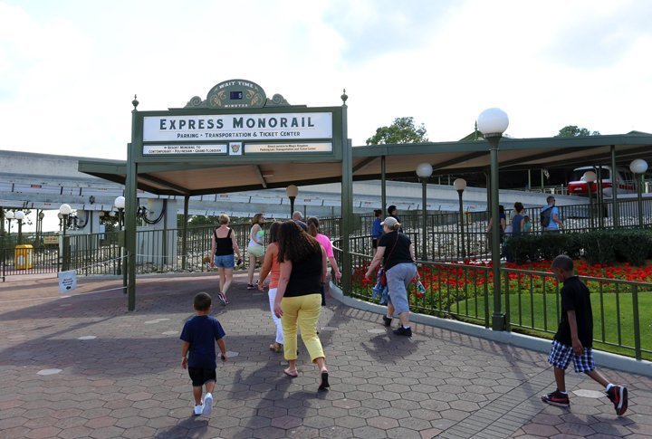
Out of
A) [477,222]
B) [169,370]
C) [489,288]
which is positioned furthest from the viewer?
[477,222]

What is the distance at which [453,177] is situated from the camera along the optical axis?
4084 centimetres

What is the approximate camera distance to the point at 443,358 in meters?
5.45

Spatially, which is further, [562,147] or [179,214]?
[179,214]

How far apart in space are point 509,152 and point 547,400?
409 inches

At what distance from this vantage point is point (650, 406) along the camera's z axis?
3943mm

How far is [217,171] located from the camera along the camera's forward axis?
12.3 meters

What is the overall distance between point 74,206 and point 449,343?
2270cm

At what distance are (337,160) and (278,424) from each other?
19.7 feet

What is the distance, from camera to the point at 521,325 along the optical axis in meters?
6.12

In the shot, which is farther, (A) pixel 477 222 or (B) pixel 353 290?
(A) pixel 477 222

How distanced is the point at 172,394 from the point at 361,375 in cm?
189

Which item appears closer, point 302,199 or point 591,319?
point 591,319

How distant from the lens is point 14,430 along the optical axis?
363cm

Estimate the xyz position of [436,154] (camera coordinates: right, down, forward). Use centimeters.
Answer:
(299, -177, 1278)

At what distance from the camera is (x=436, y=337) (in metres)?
6.41

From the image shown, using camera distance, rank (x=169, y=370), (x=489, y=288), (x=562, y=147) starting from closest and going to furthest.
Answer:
(x=169, y=370), (x=489, y=288), (x=562, y=147)

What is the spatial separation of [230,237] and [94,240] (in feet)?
36.6

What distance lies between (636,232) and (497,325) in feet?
22.6

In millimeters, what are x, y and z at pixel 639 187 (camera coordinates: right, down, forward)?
(9948, -1005, 14891)

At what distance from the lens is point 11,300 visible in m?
11.0

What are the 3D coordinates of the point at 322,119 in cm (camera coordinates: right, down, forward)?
(-6, -189, 890)

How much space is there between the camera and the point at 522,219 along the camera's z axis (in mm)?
12812
